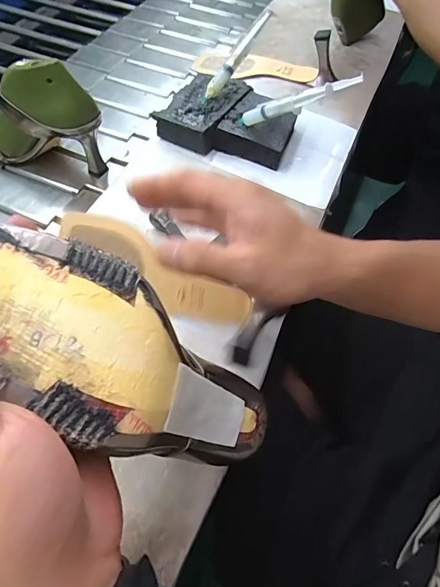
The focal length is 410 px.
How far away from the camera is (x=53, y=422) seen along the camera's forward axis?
17.0 centimetres

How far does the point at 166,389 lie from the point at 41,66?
0.435 m

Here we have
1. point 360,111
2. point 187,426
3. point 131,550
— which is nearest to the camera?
point 187,426

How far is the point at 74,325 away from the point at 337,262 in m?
0.174

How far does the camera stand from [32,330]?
0.176m

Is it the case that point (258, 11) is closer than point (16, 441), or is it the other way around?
point (16, 441)

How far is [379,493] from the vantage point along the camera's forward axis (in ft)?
1.360

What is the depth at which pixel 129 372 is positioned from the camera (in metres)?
0.188

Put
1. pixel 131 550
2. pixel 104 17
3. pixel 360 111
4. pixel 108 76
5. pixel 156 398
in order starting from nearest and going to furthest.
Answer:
pixel 156 398 → pixel 131 550 → pixel 360 111 → pixel 108 76 → pixel 104 17

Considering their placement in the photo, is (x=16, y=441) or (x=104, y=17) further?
(x=104, y=17)

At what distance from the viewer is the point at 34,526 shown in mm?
139

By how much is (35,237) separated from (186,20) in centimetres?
83.2

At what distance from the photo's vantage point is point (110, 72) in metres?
0.716

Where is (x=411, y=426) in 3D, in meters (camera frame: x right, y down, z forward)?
(0.216, 0.148, 0.458)

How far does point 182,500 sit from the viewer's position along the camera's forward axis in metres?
0.323

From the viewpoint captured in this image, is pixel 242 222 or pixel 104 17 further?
pixel 104 17

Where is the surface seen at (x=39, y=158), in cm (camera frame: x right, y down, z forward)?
(-26.2, -19.7, 59.6)

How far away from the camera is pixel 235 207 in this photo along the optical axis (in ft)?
0.870

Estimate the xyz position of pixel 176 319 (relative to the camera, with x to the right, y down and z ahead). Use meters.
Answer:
(-0.041, 0.024, 0.392)

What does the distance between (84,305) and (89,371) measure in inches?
1.13

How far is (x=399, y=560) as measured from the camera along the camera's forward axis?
0.358m

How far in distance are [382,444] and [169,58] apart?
0.744 metres

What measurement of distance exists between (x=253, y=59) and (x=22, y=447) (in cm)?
66.1
